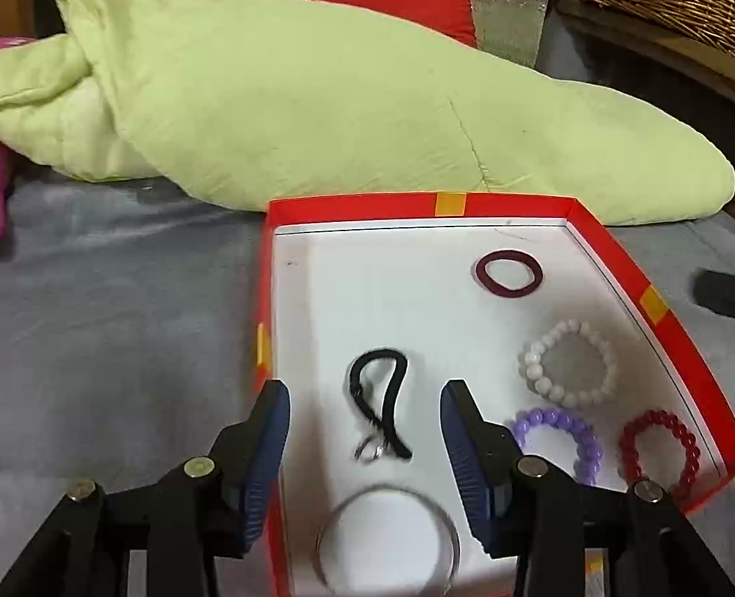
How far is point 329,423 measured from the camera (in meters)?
0.196

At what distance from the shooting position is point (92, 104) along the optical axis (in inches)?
8.88

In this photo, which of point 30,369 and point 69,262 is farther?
point 69,262

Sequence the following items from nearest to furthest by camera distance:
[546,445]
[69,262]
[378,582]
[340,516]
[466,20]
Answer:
[378,582] < [340,516] < [546,445] < [69,262] < [466,20]

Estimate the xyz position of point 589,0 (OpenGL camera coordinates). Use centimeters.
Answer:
(44.2, 58.3, -54.7)

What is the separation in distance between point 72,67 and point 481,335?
36.7 centimetres

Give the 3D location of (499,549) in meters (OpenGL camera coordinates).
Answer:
(0.028, -0.053, -0.071)

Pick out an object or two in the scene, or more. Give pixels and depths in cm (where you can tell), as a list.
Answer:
- pale green duvet (329, 111): 26.4 cm
- dark red bead bracelet (658, 450)
- white bead bracelet (569, 362)
- shallow red box lid (686, 356): 21.0 cm
- maroon hair tie (506, 273)
- thin silver bangle (388, 543)

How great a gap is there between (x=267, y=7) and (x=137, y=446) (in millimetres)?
322

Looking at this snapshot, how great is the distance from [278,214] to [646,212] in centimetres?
36.8

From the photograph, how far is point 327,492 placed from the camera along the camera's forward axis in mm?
171

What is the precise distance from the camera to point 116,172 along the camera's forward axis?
0.895 ft

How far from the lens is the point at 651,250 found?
0.343 meters

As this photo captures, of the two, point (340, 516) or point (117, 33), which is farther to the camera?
point (117, 33)

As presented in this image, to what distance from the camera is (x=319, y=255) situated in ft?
0.926

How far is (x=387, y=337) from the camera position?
0.775 ft

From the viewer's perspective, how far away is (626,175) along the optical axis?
32.7cm

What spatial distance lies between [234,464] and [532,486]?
2.49 inches
